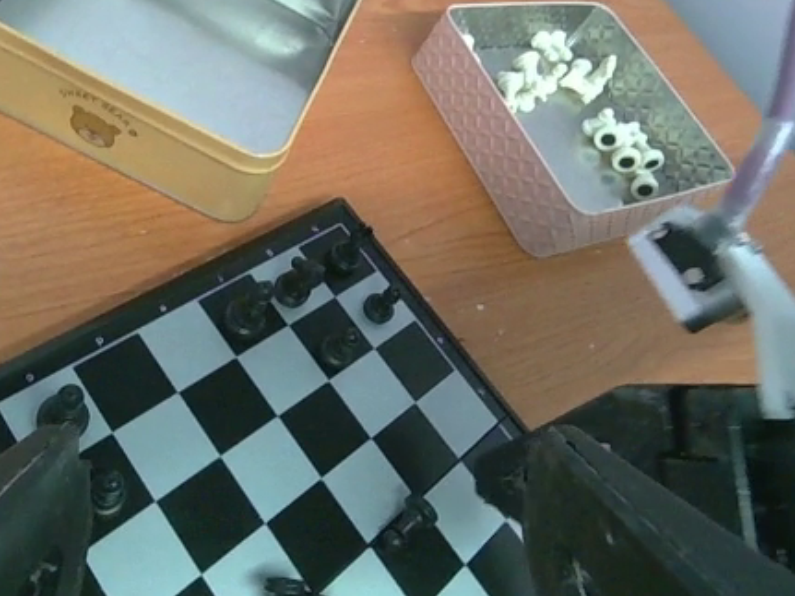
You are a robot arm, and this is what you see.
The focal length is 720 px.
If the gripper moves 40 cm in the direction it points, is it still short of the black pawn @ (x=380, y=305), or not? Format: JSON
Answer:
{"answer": false}
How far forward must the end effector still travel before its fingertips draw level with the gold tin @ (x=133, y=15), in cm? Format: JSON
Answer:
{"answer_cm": 37.5}
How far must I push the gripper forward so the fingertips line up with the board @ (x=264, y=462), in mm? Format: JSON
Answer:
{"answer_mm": 156}
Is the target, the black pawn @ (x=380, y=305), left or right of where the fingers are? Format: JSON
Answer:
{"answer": "right"}
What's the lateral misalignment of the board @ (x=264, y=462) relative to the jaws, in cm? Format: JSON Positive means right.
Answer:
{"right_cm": -1.7}
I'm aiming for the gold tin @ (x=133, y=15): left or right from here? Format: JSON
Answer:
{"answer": "left"}
